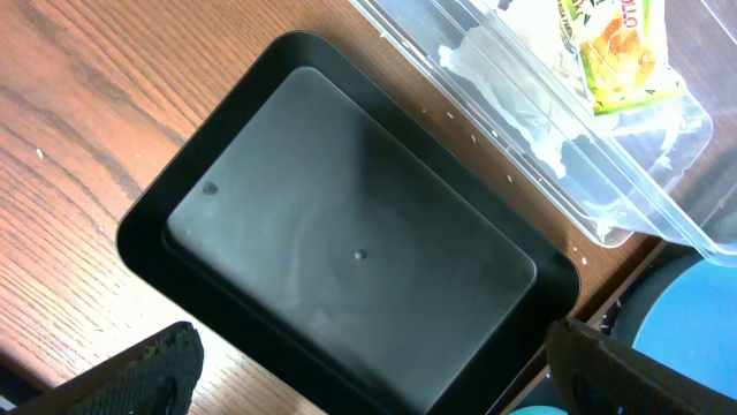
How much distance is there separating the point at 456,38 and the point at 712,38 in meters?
0.230

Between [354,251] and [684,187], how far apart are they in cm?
28.1

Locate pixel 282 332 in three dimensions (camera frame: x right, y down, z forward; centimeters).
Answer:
(-6.7, 9.3, 28.1)

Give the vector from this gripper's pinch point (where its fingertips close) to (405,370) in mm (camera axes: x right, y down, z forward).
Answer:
(28, 94, 198)

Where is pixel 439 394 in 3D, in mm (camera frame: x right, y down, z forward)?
(54, 149, 298)

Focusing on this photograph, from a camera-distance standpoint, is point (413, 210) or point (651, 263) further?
point (651, 263)

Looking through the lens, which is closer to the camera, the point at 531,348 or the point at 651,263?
the point at 531,348

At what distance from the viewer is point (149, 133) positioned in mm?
262

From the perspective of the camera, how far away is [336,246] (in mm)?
281

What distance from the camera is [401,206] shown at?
0.284 m

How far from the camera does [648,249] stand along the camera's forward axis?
312 millimetres

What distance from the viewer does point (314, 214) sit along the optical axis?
277mm

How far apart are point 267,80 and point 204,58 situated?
0.052 meters

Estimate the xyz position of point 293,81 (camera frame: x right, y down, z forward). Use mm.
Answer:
(-56, -91, 268)

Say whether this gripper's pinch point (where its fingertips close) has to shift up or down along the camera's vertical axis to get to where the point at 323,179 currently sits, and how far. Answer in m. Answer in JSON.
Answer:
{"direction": "up", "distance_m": 0.055}

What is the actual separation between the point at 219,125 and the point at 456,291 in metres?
0.210

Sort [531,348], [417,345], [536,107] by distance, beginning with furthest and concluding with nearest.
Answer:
[417,345] > [531,348] > [536,107]

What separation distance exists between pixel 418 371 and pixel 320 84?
23.2 cm

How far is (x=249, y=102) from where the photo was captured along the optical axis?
0.836 ft

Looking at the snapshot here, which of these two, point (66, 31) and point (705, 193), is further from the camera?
point (705, 193)

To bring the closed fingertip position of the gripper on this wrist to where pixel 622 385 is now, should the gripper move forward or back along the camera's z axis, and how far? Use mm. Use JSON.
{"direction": "back", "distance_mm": 27}

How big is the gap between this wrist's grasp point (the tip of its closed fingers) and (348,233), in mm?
187

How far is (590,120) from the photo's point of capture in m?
0.187

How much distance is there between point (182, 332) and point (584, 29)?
0.285m

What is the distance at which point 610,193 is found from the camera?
0.810 feet

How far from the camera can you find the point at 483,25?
0.603 ft

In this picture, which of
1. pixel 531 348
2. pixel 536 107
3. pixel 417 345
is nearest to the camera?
pixel 536 107
